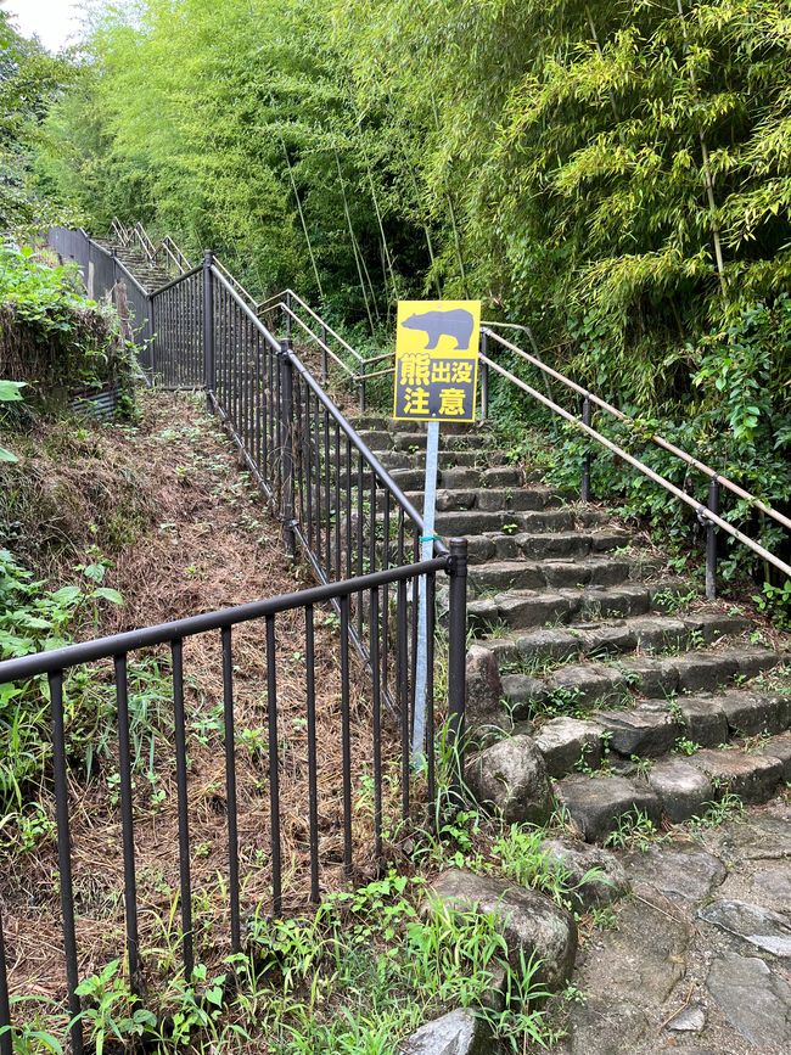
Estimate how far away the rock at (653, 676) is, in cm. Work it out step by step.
Edge pixels: (622, 674), (678, 674)
Real size ≈ 26.3 cm
Size in the image = 678 - 622 = 56 px
Focal length ≈ 670 px
Depth = focal length × real size / size in the image = 670 × 26.3 / 56 = 314.7 cm
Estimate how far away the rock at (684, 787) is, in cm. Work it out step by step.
Edge pixels: (661, 762), (689, 818)
Real size ≈ 25.1 cm
Size in the image = √((689 - 661)² + (818 - 762)²) = 63 px
Depth = focal length × real size / size in the image = 670 × 25.1 / 63 = 266.9 cm
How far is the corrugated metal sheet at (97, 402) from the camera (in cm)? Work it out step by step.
Edge pixels: (72, 409), (118, 399)
Real size ≈ 25.9 cm
Size in the image = √((118 - 72)² + (409 - 399)²) = 47 px
Depth = focal length × real size / size in the image = 670 × 25.9 / 47 = 369.2 cm
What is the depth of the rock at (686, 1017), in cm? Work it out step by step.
Edge pixels: (666, 1023), (705, 1023)
Real size ≈ 9.9 cm
Size in the image = 705 - 666 = 39 px
Depth = focal length × real size / size in the image = 670 × 9.9 / 39 = 170.1 cm
